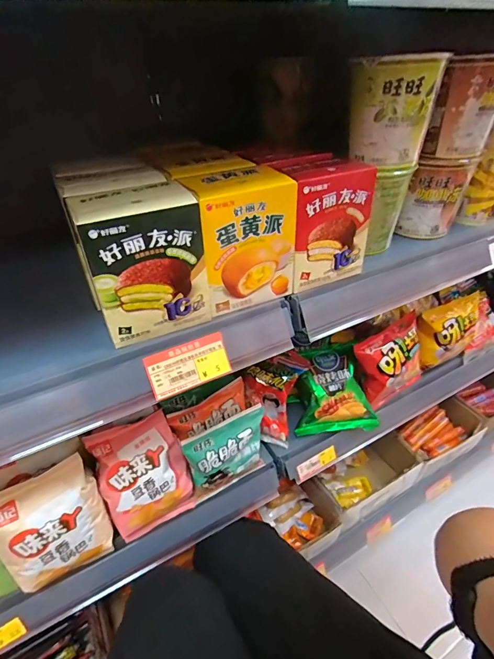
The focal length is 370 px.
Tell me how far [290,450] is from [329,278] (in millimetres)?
278

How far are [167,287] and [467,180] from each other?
13.58 inches

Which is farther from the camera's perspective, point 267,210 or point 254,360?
point 254,360

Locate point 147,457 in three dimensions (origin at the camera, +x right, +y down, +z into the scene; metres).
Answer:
(-0.110, 0.142, 0.411)

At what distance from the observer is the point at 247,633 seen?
1.306ft

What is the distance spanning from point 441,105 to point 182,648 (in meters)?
0.597

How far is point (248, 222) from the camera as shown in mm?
299

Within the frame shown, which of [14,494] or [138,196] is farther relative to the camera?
[14,494]

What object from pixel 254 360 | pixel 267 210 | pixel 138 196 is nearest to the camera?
pixel 138 196

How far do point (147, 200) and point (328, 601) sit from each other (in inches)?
18.61

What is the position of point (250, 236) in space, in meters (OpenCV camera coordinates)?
(0.003, -0.077, 0.307)

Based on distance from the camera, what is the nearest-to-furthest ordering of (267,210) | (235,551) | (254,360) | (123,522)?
(267,210) < (254,360) < (123,522) < (235,551)

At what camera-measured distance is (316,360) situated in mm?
547

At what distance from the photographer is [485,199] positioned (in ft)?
1.457

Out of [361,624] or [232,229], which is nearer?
[232,229]

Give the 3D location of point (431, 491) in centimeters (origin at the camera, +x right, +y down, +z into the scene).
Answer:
(39.8, 34.8, 79.8)

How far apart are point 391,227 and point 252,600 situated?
1.467 ft

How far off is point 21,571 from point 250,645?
0.243 metres

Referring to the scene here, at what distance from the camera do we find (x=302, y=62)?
1.539 feet

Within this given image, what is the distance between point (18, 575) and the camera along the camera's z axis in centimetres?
36.1

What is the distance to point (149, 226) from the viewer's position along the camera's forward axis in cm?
26.0

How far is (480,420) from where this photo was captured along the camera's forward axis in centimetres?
81.0

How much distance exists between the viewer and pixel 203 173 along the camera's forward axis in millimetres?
317
